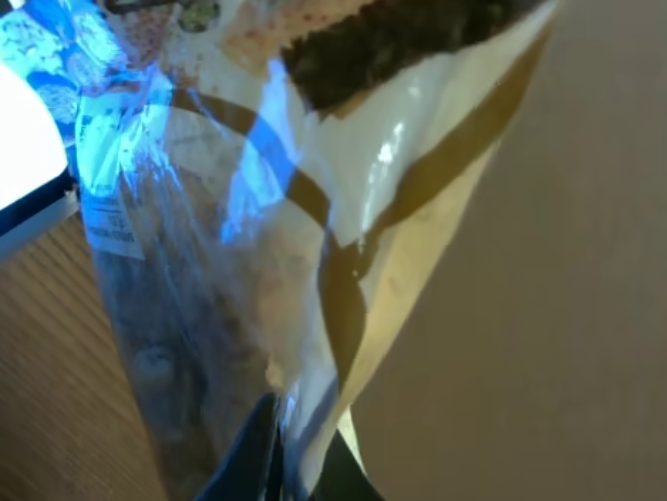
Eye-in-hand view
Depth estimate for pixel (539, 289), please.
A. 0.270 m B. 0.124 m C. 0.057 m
A. 0.270 m
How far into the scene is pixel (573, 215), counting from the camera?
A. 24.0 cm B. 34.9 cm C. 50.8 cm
A. 24.0 cm
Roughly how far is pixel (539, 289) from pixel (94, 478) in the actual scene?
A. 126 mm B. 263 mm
B. 263 mm
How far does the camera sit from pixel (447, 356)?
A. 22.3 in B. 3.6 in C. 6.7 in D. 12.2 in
D. 12.2 in
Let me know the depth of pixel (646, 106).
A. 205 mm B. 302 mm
A. 205 mm
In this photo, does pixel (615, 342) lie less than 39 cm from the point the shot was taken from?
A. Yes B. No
A. Yes
